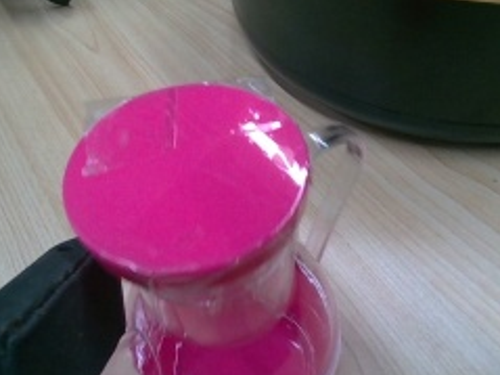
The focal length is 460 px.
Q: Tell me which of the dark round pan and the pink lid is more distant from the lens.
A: Comparing how far the dark round pan and the pink lid are from the camera, the farther is the dark round pan.
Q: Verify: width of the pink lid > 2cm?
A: yes
